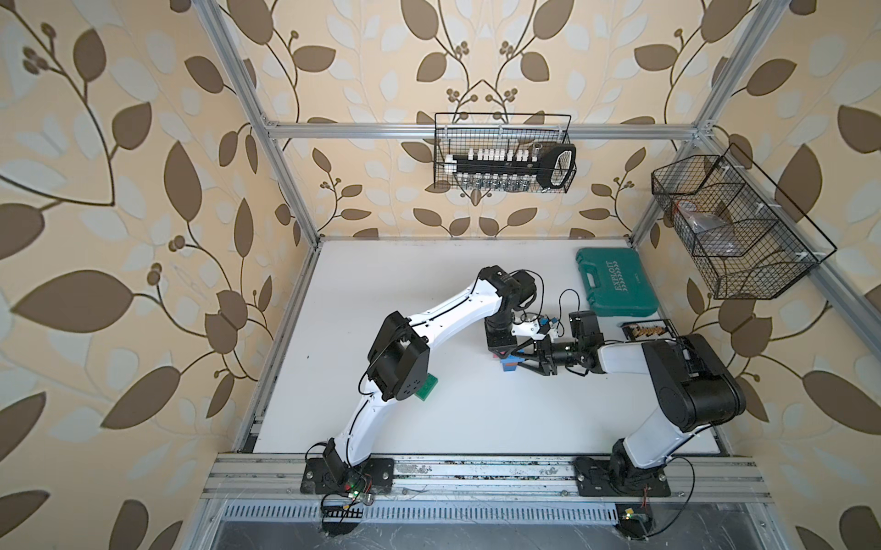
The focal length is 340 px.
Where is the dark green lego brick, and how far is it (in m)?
(430, 382), 0.882 m
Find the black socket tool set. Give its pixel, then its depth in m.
(544, 166), 0.848 m
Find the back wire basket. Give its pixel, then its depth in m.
(455, 134), 0.926 m
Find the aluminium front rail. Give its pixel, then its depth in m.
(225, 478), 0.765 m
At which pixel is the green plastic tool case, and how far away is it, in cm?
(617, 283), 103.6 cm
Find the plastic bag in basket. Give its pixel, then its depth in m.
(712, 234), 0.710 m
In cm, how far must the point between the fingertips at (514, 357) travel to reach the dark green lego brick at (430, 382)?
23.0
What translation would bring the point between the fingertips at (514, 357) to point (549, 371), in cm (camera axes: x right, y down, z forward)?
7.9, 2.3, -4.2
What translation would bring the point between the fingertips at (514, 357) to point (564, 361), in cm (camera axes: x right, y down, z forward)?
10.8, -0.8, -6.7
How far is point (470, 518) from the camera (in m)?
0.71
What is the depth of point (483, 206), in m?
1.15
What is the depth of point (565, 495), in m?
0.73
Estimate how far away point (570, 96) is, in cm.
87.7
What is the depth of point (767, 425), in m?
0.75
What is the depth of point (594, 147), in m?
0.99
